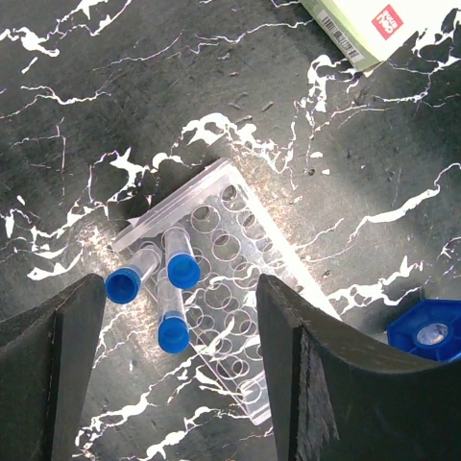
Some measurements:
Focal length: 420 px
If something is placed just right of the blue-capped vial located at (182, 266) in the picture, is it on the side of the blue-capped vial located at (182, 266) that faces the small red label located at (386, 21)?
yes
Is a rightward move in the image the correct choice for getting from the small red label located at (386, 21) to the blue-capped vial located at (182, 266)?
no
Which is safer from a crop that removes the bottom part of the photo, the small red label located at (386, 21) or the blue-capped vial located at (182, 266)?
the small red label
